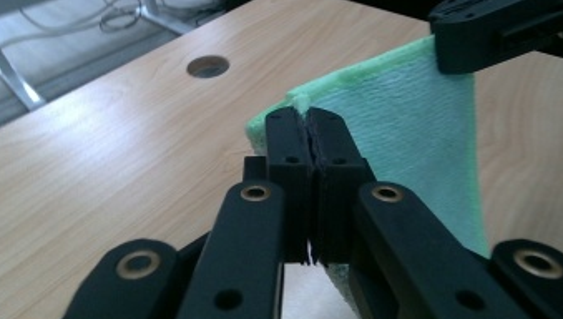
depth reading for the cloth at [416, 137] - 14 centimetres.
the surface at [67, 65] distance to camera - 159 centimetres.
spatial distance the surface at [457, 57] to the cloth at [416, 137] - 3 centimetres.
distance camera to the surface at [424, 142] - 14 centimetres.
